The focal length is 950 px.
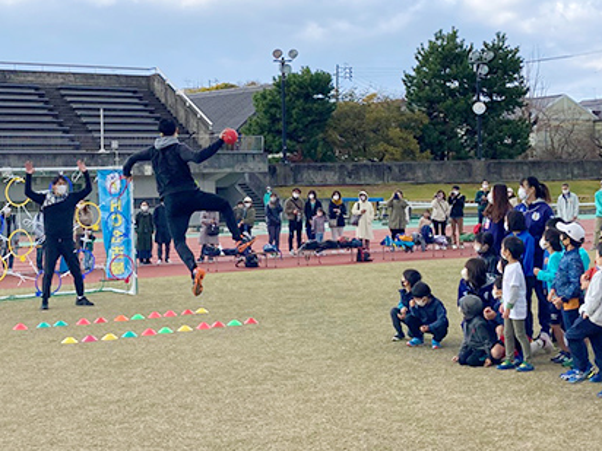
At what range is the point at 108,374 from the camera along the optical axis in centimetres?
982

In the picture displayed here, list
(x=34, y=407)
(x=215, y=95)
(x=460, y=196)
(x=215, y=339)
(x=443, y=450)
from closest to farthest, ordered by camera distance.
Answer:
(x=443, y=450) → (x=34, y=407) → (x=215, y=339) → (x=460, y=196) → (x=215, y=95)

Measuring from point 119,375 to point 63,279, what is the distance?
37.0ft

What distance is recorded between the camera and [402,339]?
1169cm

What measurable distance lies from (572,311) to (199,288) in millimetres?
4412

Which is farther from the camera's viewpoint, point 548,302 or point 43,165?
point 43,165

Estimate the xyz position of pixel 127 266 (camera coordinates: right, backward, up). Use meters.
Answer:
(-3.21, -17.62, -0.76)

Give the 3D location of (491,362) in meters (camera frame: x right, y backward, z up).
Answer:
(1.99, -10.14, -1.43)

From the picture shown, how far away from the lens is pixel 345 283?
1809cm

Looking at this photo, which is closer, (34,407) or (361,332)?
(34,407)

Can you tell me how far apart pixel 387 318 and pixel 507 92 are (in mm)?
37737

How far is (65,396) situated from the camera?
8.83m

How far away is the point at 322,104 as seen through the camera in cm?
4615

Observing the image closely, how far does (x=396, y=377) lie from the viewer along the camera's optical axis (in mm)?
9542

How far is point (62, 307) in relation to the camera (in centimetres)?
1532

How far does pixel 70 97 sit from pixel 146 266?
70.7 feet

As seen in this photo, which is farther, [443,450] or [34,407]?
[34,407]

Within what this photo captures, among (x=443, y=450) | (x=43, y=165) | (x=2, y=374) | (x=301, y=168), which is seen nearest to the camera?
(x=443, y=450)

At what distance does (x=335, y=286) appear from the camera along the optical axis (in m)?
17.6

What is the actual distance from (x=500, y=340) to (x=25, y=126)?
32.4m

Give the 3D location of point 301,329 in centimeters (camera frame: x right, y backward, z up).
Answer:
(1, -1263, -136)

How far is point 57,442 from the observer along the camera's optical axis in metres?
7.21

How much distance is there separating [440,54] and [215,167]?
16280 millimetres
